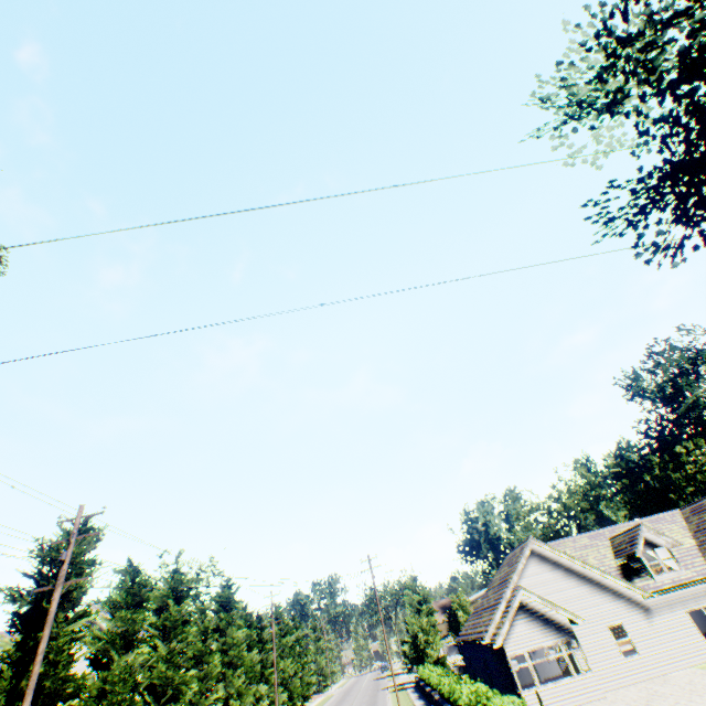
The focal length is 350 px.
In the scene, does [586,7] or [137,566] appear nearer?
[586,7]

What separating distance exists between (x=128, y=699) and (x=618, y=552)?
102 ft

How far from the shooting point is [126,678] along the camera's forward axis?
18.0 meters

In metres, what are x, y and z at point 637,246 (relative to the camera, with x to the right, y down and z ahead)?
(5.52, -2.07, 6.86)

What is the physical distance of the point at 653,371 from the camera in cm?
6109

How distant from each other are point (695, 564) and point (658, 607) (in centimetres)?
461

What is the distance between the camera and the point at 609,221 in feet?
21.7

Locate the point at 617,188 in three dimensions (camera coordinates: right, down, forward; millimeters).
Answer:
(4646, -2900, 6207)

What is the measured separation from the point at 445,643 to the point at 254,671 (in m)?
31.4

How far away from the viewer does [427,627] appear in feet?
144

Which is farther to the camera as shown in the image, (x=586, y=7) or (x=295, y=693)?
(x=295, y=693)

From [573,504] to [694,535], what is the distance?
1963 inches

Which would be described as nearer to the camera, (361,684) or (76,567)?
(76,567)

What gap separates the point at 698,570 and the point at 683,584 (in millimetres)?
1794

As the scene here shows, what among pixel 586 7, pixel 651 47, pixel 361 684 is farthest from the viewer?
pixel 361 684

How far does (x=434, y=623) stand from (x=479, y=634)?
3313cm

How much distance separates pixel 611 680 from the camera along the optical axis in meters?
19.5

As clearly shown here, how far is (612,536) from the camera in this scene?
87.9 ft

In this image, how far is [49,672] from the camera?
14055mm

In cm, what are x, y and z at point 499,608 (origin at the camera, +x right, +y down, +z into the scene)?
(888, 1551, 2144)

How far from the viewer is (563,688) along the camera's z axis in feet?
61.0

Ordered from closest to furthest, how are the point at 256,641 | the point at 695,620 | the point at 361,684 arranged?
the point at 695,620, the point at 256,641, the point at 361,684

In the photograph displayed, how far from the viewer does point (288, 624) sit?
177ft
